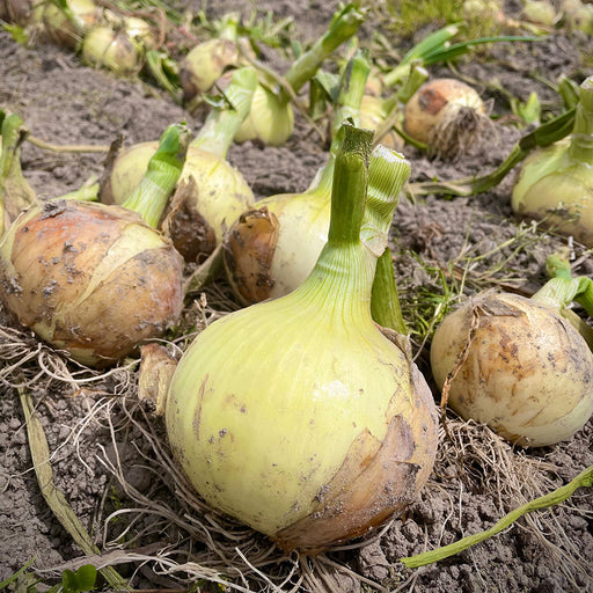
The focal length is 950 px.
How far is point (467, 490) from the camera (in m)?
0.36
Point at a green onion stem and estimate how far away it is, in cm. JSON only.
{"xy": [379, 232], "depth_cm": 35.0}
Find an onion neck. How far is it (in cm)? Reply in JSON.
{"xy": [160, 175], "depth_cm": 40.9}
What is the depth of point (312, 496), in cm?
30.0
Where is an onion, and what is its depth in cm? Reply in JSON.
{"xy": [308, 397], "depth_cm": 30.0}
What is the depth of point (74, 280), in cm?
36.4
